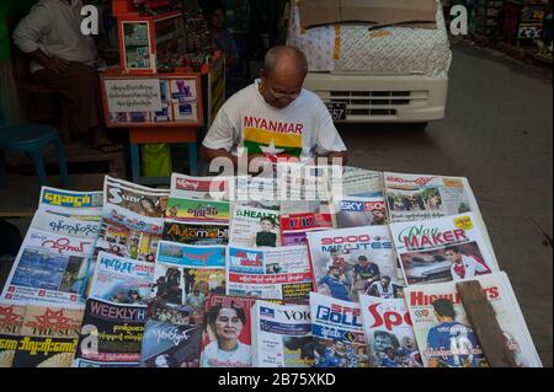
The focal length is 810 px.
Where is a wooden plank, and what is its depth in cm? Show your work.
Position in the image: (485, 325)
Opposite edges: (465, 282), (505, 366)
Size in pixels = √((505 − 465)² + (366 − 282)²) = 93 px
Physical size ≈ 23.6 cm
Depth = focal length × physical size / size in pixels = 810 × 23.6 / 93 = 205.5 cm
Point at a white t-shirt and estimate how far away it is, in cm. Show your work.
Position in the image: (275, 127)
Opposite edges: (213, 122), (337, 132)
Size in pixels = √((337 − 213)² + (132 − 122)²) = 124 px
Physical size ≈ 44.5 cm
Depth = focal length × physical size / size in pixels = 810 × 44.5 / 124 = 290.7 cm
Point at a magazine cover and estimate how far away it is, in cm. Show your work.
Position in the image: (457, 328)
Opposite edges: (411, 316), (529, 334)
Size in pixels = √((529 − 411)² + (334 − 316)²) = 119 px
Physical size ≈ 30.3 cm
Depth = focal length × physical size / size in pixels = 810 × 30.3 / 119 = 206.2 cm
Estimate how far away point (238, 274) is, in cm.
220.4
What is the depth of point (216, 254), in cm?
224.7
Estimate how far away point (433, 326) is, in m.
2.053
